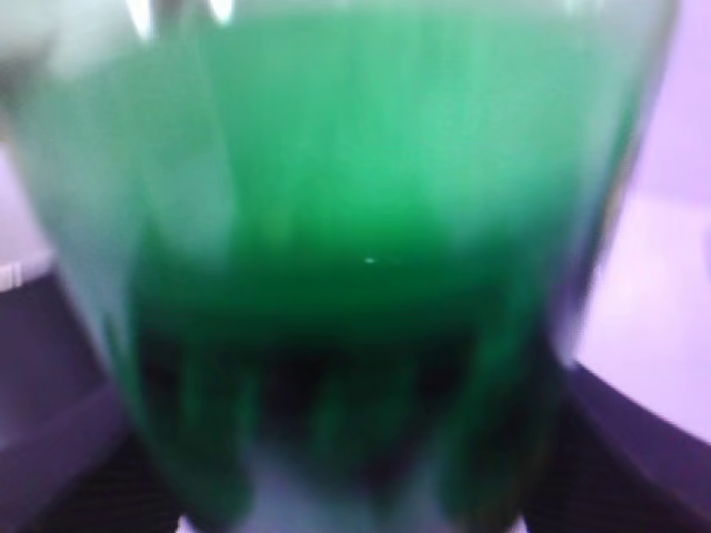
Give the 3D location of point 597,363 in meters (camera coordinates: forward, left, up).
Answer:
(0.222, -0.097, -0.047)

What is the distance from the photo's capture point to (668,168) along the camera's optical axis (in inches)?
11.02

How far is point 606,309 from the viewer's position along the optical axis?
248mm

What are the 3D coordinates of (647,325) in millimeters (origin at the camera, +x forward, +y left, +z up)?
(237, -124, -34)

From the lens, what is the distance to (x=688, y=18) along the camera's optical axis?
0.817ft

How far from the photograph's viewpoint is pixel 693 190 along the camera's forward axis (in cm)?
27.8

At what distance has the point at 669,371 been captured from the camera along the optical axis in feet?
0.71

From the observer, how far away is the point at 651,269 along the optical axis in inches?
10.52

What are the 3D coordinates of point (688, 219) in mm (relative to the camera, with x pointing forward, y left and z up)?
(283, -170, 14)

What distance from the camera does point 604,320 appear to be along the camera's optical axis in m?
0.24

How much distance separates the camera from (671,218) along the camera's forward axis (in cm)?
28.7

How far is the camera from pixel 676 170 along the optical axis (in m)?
0.28

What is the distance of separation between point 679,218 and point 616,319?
0.08 m
